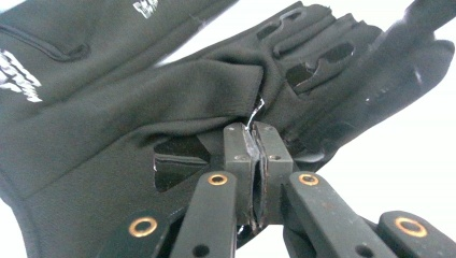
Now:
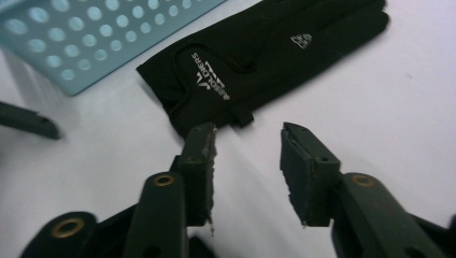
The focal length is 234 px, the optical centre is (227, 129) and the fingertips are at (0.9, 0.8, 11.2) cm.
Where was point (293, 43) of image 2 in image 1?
[135, 12]
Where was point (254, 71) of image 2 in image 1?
[85, 56]
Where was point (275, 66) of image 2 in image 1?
[112, 46]
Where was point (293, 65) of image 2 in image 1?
[134, 42]
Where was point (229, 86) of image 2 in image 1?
[45, 83]
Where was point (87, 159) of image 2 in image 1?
out of view
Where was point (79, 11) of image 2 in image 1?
out of view
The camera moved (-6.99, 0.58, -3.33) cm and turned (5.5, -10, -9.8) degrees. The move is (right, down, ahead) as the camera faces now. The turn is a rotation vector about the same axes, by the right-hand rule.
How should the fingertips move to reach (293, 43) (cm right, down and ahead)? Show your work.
Match in image 1: (135, 12)
Lens distortion: small
Corrected for the turn = (135, 12) rotated by (-5.5, 10, 9.8) degrees = (199, 34)
Shift in x = 199 − 293 = -94 px
Pixels from centre = 199 − 227 = -28 px
Depth = (focal length × move right − pixels from centre × move ahead) ÷ shift = (234 × (-6.99) − (-28) × (-3.33)) ÷ (-94) = (-1635.66 − 93.24) ÷ (-94) = -1728.9 ÷ (-94) = 18.4 cm
Right of the camera = (x − centre x) × depth ÷ focal length = (293 − 227) × 18.4 ÷ 234 = 5.2 cm
Down from the camera = (y − centre y) × depth ÷ focal length = (43 − 129) × 18.4 ÷ 234 = -6.8 cm
From the fingertips = (right, down, depth) − fingertips = (5.2, -6.8, 18.4) − (0.9, 0.8, 11.2) = (4.3, -7.6, 7.2) cm
Between the fingers? no
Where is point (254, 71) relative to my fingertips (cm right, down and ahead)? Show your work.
Match in image 1: (85, 56)
Lens distortion: small
Corrected for the turn = (85, 56) rotated by (-5.5, 10, 9.8) degrees = (150, 67)
Shift in x = 150 − 254 = -104 px
Pixels from centre = 150 − 227 = -77 px
Depth = (focal length × move right − pixels from centre × move ahead) ÷ shift = (234 × (-6.99) − (-77) × (-3.33)) ÷ (-104) = (-1635.66 − 256.41) ÷ (-104) = -1892.07 ÷ (-104) = 18.2 cm
Right of the camera = (x − centre x) × depth ÷ focal length = (254 − 227) × 18.2 ÷ 234 = 2.1 cm
Down from the camera = (y − centre y) × depth ÷ focal length = (71 − 129) × 18.2 ÷ 234 = -4.5 cm
From the fingertips = (right, down, depth) − fingertips = (2.1, -4.5, 18.2) − (0.9, 0.8, 11.2) = (1.2, -5.3, 7.0) cm
Between the fingers? no
